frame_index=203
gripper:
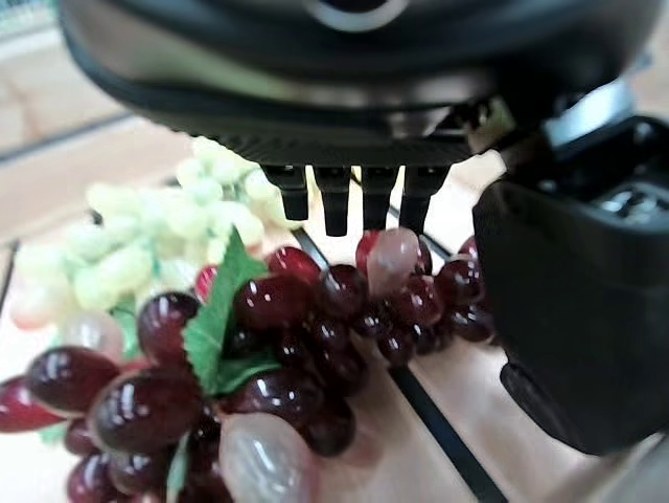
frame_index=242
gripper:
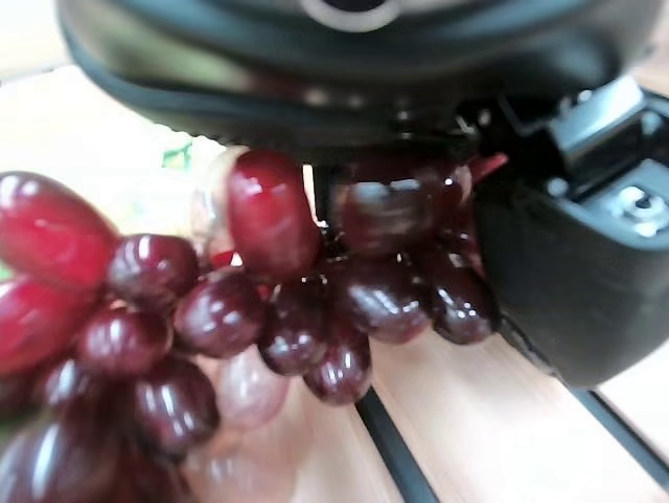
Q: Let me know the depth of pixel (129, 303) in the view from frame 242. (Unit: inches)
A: Depth: 3.2 inches.
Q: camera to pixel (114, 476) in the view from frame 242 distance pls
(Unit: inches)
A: That's 2.9 inches.
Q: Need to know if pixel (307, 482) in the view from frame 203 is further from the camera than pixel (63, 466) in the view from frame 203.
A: no
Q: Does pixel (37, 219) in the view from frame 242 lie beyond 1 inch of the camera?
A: yes
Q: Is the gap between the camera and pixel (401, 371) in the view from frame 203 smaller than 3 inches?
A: no
